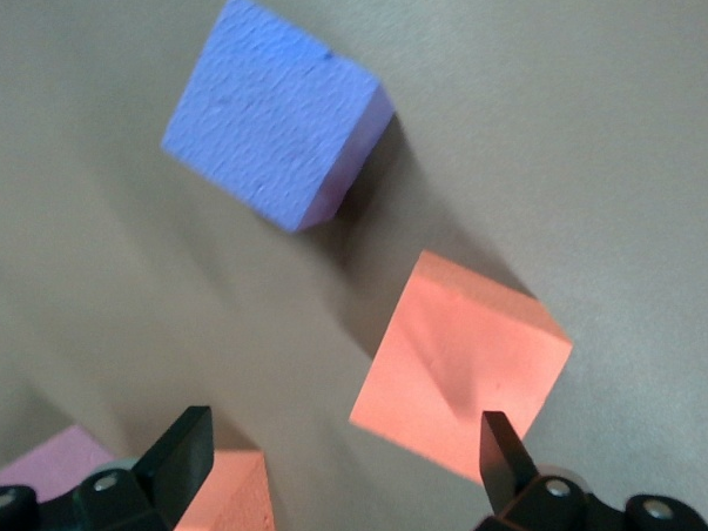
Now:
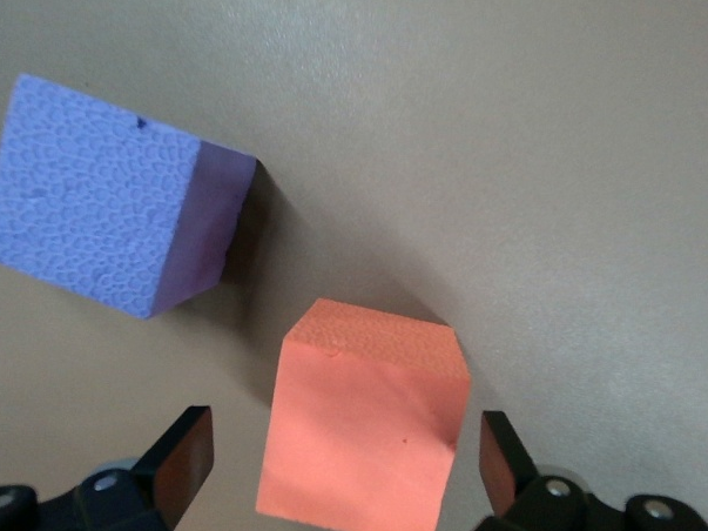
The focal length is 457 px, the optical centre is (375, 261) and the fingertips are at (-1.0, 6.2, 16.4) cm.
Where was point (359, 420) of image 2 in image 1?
[462, 360]
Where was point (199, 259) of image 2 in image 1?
[336, 190]
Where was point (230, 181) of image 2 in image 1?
[375, 125]
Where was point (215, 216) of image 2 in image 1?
[356, 154]
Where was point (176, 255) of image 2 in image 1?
[328, 182]
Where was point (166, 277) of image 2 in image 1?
[315, 200]
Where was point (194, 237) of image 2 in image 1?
[341, 169]
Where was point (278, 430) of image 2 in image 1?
[386, 352]
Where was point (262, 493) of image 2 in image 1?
[359, 405]
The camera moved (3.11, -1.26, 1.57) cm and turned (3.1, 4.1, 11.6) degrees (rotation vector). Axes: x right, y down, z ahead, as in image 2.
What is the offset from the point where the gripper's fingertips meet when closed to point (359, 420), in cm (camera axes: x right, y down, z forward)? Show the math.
Same point in image 1: (462, 360)
Lens distortion: small
Without the rotation = (462, 360) rotated by (-3.1, -4.1, -11.6) degrees = (450, 368)
Disparity in x = 450 - 359 = 91 px
Pixels from centre = 450 - 375 = 75 px
Depth = (focal length × move right - pixels from centre × move ahead) / disparity = (457 × 3.11 - 75 × 1.57) / 91 = (1421.27 - 117.75) / 91 = 1303.52 / 91 = 14.3 cm
Right of the camera = (x - centre x) × depth / focal length = (359 - 375) × 14.3 / 457 = -0.5 cm
Down from the camera = (y - centre y) × depth / focal length = (420 - 261) × 14.3 / 457 = 5.0 cm
Offset = (right, down, depth) - fingertips = (-0.5, 5.0, 14.3) - (-1.0, 6.2, 16.4) = (0.5, -1.2, -2.1) cm
Between the fingers? maybe
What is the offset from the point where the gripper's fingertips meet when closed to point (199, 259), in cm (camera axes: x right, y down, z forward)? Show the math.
Same point in image 1: (336, 190)
Lens distortion: small
Without the rotation = (336, 190) rotated by (-3.1, -4.1, -11.6) degrees = (292, 227)
Disparity in x = 292 - 199 = 93 px
Pixels from centre = 292 - 375 = -83 px
Depth = (focal length × move right - pixels from centre × move ahead) / disparity = (457 × 3.11 - (-83) × 1.57) / 93 = (1421.27 - (-130.31)) / 93 = 1551.58 / 93 = 16.7 cm
Right of the camera = (x - centre x) × depth / focal length = (199 - 375) × 16.7 / 457 = -6.4 cm
Down from the camera = (y - centre y) × depth / focal length = (259 - 261) × 16.7 / 457 = -0.1 cm
Offset = (right, down, depth) - fingertips = (-6.4, -0.1, 16.7) - (-1.0, 6.2, 16.4) = (-5.4, -6.3, 0.3) cm
Between the fingers? no
